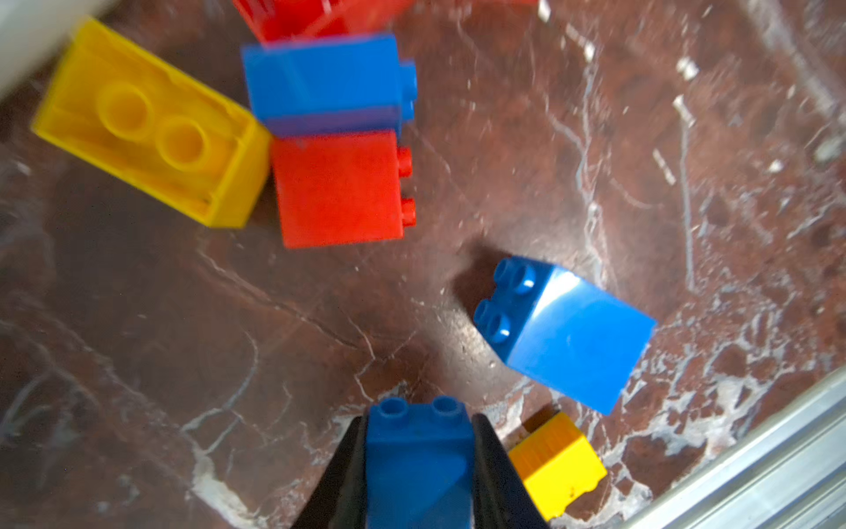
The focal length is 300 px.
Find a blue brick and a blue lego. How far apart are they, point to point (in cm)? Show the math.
Blue brick: at (336, 85), depth ~ 7.6 cm
Blue lego: at (559, 329), depth ~ 8.8 cm
Gap across the image ~ 8.7 cm
Depth gap = 8.8 - 7.6 = 1.2 cm
Distance = sqrt(gap across the image**2 + depth gap**2) = sqrt(8.7**2 + 1.2**2) = 8.8 cm
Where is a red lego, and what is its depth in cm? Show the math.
Location: (339, 173)
Edges: (277, 194), (399, 184)
Size in the image = sqrt((399 - 277)**2 + (194 - 184)**2) = 122 px
True size ~ 3.8 cm
Distance from the camera = focal length * true size / size in the image = 300 * 3.8 / 122 = 9.3 cm
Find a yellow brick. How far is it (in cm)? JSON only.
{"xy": [556, 461], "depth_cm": 11.1}
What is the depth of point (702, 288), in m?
0.127
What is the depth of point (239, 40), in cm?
10.0
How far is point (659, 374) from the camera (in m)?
0.129
